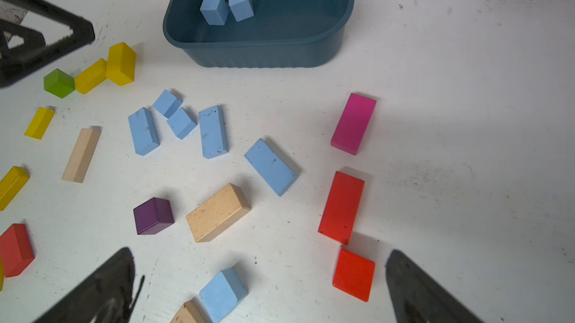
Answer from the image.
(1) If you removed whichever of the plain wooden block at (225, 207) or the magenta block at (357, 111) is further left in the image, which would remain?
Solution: the magenta block
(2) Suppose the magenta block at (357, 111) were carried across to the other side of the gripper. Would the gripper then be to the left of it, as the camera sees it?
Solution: no
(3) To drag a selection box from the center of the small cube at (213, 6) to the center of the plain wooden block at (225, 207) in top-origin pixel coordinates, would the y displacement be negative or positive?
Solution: positive
